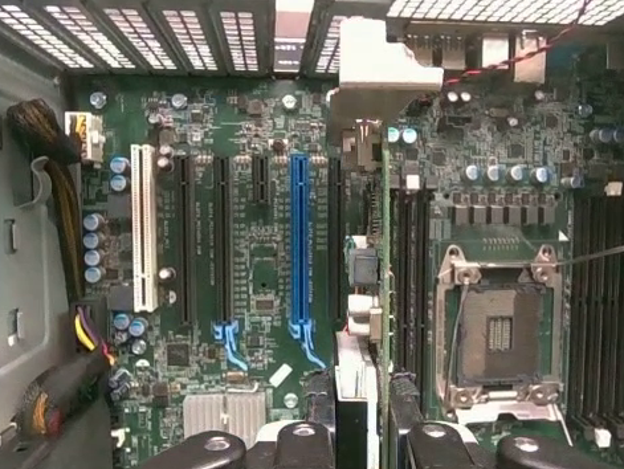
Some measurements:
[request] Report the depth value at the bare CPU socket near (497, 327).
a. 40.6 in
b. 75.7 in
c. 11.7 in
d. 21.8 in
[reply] c
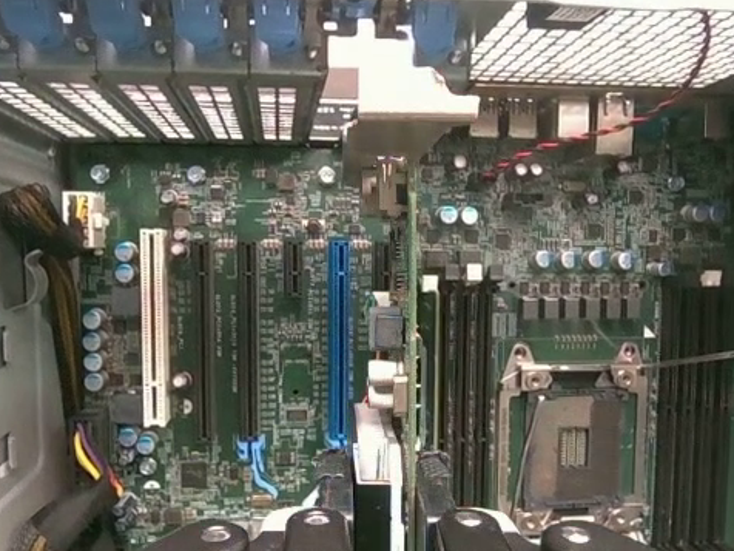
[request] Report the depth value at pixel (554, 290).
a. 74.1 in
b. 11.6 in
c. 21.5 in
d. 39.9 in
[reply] b
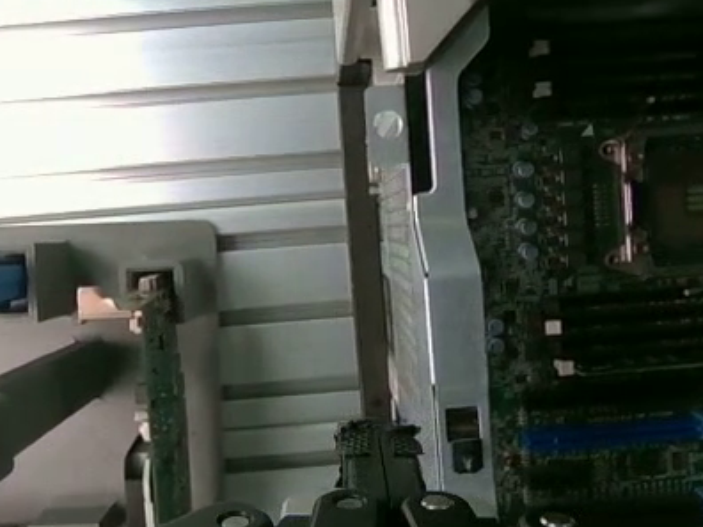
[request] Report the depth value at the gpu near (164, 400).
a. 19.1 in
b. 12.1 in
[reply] b
